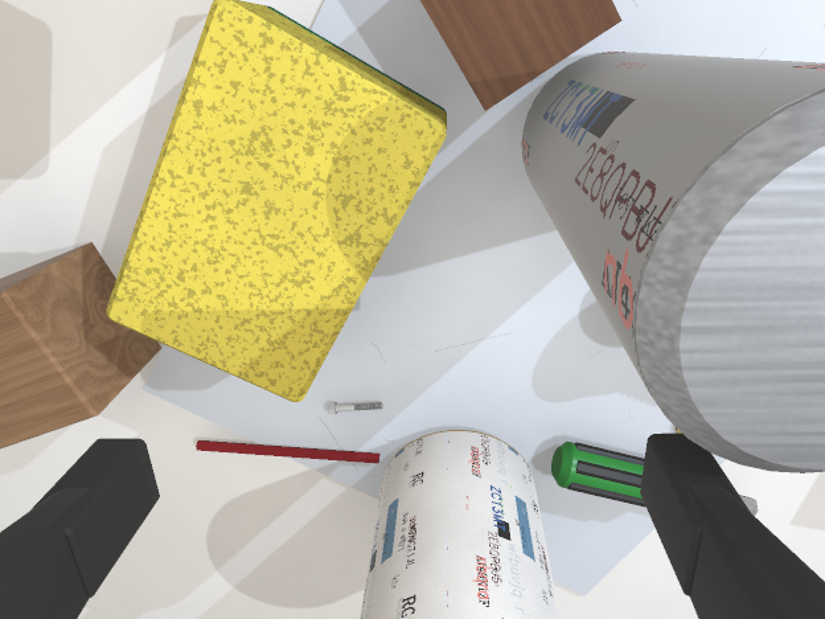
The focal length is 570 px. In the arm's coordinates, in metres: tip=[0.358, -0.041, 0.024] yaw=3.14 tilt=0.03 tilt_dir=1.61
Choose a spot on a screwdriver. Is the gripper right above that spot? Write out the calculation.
Screwdriver: pixel (604, 474)
Going straight down, the gripper lands at: (425, 237)
Error right in the image ≈ 0.067 m
Error up in the image ≈ -0.092 m
Image right, in the arm's axes = (cos(yaw), sin(yaw)) = (cos(3.14), sin(3.14)) = (-1.000, 0.002)
Image up, in the arm's axes = (-sin(yaw), cos(yaw)) = (-0.002, -1.000)
Move = error right × image right + error up × image up = 0.067 × (-1.000, 0.002) + (-0.092) × (-0.002, -1.000) = (-0.067, 0.092) m
New position = tip + move = (0.358, -0.041) + (-0.067, 0.092) = (0.291, 0.051) m
Distance to move = √((-0.067)² + 0.092²) = 0.114 m
Lined up (within 0.02 m)? 0.114 ≥ 0.02, so no
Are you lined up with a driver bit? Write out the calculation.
Driver bit: pixel (287, 451)
Going straight down, the gripper lands at: (425, 237)
Error right in the image ≈ -0.061 m
Error up in the image ≈ -0.090 m
Image right, in the arm's axes = (cos(yaw), sin(yaw)) = (cos(3.14), sin(3.14)) = (-1.000, 0.002)
Image up, in the arm's axes = (-sin(yaw), cos(yaw)) = (-0.002, -1.000)
Move = error right × image right + error up × image up = -0.061 × (-1.000, 0.002) + (-0.090) × (-0.002, -1.000) = (0.061, 0.090) m
New position = tip + move = (0.358, -0.041) + (0.061, 0.090) = (0.419, 0.049) m
Distance to move = √(0.061² + 0.090²) = 0.109 m
Lined up (within 0.02 m)? 0.109 ≥ 0.02, so no
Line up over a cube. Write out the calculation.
Cube: pixel (24, 352)
Going straight down, the gripper lands at: (425, 237)
Error right in the image ≈ -0.121 m
Error up in the image ≈ -0.018 m
Image right, in the arm's axes = (cos(yaw), sin(yaw)) = (cos(3.14), sin(3.14)) = (-1.000, 0.002)
Image up, in the arm's axes = (-sin(yaw), cos(yaw)) = (-0.002, -1.000)
Move = error right × image right + error up × image up = -0.121 × (-1.000, 0.002) + (-0.018) × (-0.002, -1.000) = (0.121, 0.018) m
New position = tip + move = (0.358, -0.041) + (0.121, 0.018) = (0.479, -0.023) m
Distance to move = √(0.121² + 0.018²) = 0.122 m
Lined up already (within 0.02 m)? 0.122 ≥ 0.02, so no
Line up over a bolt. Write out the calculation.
Bolt: pixel (352, 406)
Going straight down, the gripper lands at: (425, 237)
Error right in the image ≈ -0.032 m
Error up in the image ≈ -0.068 m
Image right, in the arm's axes = (cos(yaw), sin(yaw)) = (cos(3.14), sin(3.14)) = (-1.000, 0.002)
Image up, in the arm's axes = (-sin(yaw), cos(yaw)) = (-0.002, -1.000)
Move = error right × image right + error up × image up = -0.032 × (-1.000, 0.002) + (-0.068) × (-0.002, -1.000) = (0.032, 0.068) m
New position = tip + move = (0.358, -0.041) + (0.032, 0.068) = (0.390, 0.027) m
Distance to move = √(0.032² + 0.068²) = 0.075 m
Lined up already (within 0.02 m)? 0.075 ≥ 0.02, so no
